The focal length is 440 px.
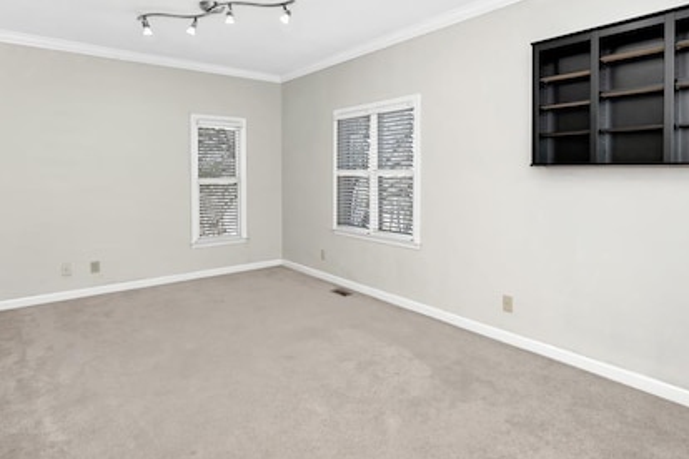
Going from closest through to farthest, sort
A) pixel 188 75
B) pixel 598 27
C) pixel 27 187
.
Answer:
1. pixel 598 27
2. pixel 27 187
3. pixel 188 75

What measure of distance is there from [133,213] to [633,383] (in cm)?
463

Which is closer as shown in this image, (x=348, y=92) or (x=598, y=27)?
(x=598, y=27)

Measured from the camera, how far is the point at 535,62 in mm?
2824

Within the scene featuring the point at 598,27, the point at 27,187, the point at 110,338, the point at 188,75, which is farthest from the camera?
the point at 188,75

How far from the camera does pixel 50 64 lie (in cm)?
421

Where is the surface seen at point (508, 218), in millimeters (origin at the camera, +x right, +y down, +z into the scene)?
(1200, -90, 3200)

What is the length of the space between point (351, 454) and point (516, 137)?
2269 millimetres

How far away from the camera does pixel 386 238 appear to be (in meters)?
4.30

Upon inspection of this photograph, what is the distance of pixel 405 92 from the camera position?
3922 millimetres

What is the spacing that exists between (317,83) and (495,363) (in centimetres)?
356

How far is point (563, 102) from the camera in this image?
2845mm

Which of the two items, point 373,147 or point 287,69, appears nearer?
point 373,147

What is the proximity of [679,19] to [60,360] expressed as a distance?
168 inches

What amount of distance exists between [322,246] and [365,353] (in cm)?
218

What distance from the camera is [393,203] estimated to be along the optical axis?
4248 mm

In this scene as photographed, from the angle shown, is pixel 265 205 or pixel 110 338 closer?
pixel 110 338

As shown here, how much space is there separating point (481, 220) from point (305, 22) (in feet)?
7.20

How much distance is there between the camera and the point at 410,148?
3.99 metres

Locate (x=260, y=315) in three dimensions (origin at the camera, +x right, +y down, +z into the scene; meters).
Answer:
(-0.73, 0.73, 4.00)

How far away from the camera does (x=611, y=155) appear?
104 inches

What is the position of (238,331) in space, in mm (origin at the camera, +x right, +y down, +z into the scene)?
(-824, 788, 3615)

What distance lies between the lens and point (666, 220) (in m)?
2.42
